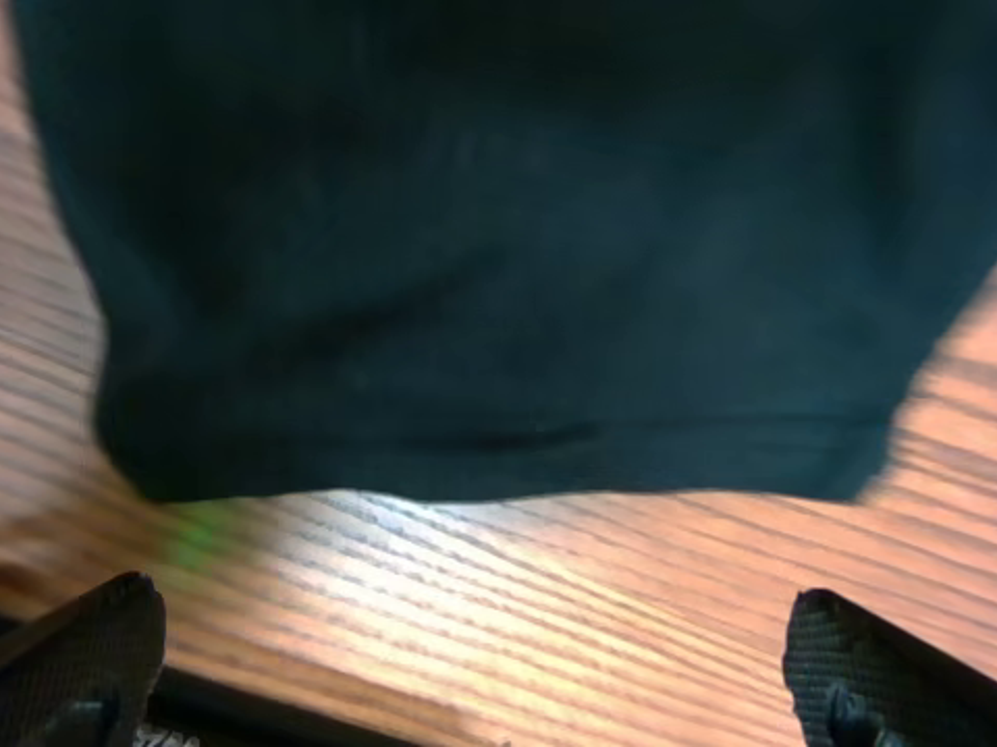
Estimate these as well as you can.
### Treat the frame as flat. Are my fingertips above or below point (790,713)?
The fingertips appear above point (790,713) in the frame.

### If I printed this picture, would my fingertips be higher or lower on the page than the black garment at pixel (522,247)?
In the picture, the fingertips appear lower than the black garment at pixel (522,247).

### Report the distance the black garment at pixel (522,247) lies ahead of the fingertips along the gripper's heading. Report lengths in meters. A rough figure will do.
Looks like 0.04 m.

